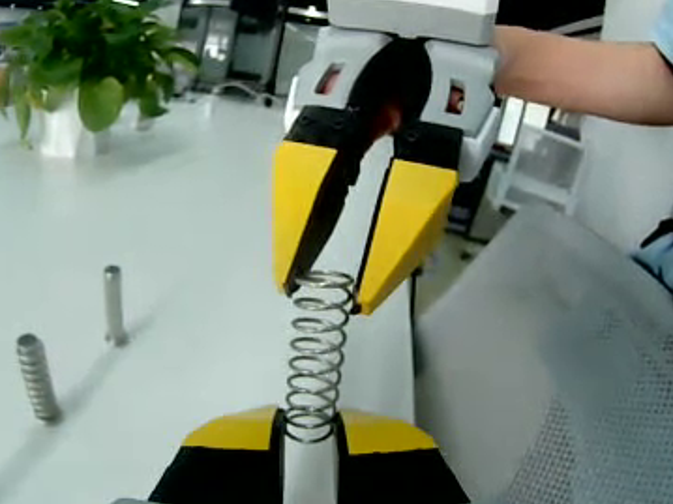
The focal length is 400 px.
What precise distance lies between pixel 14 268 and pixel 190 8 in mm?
6669

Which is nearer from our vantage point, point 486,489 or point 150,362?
point 486,489

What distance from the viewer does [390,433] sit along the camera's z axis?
0.095 meters

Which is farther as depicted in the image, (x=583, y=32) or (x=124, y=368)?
(x=583, y=32)

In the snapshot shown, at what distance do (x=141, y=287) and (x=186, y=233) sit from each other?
0.123 meters

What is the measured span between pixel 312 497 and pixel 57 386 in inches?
6.36

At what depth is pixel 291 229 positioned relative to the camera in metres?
0.112

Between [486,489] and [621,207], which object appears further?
[621,207]

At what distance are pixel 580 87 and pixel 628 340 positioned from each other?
0.606 feet

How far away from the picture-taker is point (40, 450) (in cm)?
14.5

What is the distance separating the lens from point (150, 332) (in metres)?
0.259

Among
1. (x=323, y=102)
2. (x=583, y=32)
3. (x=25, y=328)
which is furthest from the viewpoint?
(x=583, y=32)

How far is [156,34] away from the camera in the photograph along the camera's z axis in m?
0.502

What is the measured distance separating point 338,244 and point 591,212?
6.440 ft

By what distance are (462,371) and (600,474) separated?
14.0cm

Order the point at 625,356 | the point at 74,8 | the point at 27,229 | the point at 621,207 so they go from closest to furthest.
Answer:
1. the point at 625,356
2. the point at 27,229
3. the point at 74,8
4. the point at 621,207

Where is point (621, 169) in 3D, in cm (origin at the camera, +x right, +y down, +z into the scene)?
(146.0, -39.5, 160.7)

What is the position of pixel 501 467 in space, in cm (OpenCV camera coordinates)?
(10.1, 12.9, 19.9)

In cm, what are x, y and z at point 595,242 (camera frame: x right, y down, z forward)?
(18.0, -0.5, 23.3)

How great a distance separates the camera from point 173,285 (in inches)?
12.52

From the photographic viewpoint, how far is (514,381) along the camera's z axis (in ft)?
0.772

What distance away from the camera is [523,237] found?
297mm

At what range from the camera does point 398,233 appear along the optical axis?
10.7cm
